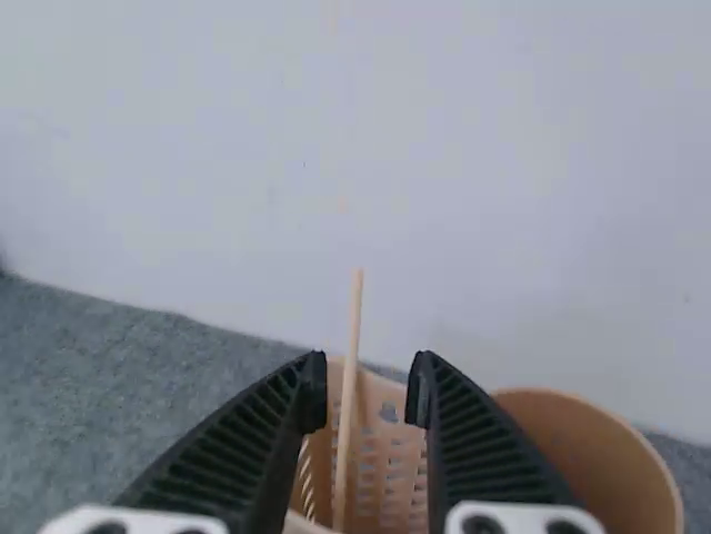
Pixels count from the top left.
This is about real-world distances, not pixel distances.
est. distance the spot at pixel x=148, y=302 to the spot at pixel x=127, y=508: 41.8 cm
the spot at pixel x=148, y=302 depth estimate: 46.3 cm
distance from camera to the spot at pixel x=127, y=508: 7.4 cm
farther object (the spot at pixel x=23, y=223 | the spot at pixel x=429, y=207): the spot at pixel x=23, y=223
the spot at pixel x=34, y=230 camera range: 46.7 cm
depth reading for the spot at pixel x=437, y=138: 29.3 cm
the spot at pixel x=18, y=434 camera range: 37.2 cm
